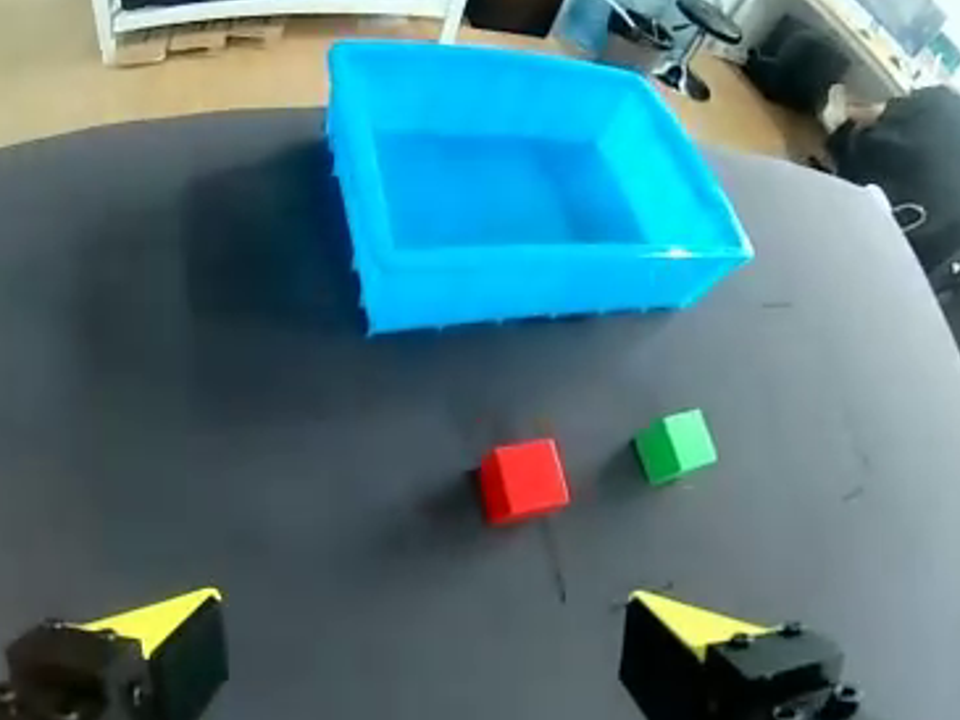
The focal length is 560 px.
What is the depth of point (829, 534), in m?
0.299
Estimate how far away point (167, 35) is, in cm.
129.0
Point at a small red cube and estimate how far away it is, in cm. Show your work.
Pixel: (522, 479)
Edges: (482, 490), (562, 471)
Apparent size = sqrt((562 - 482)^2 + (490 - 471)^2) = 82 px
Physical size: about 3.7 cm
Distance from the camera = focal length * physical size / apparent size = 560 * 3.7 / 82 = 25.3 cm
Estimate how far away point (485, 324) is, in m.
0.297
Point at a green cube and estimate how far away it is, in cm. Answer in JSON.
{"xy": [674, 445], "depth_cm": 26.1}
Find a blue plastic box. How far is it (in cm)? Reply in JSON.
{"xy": [516, 187], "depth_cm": 34.3}
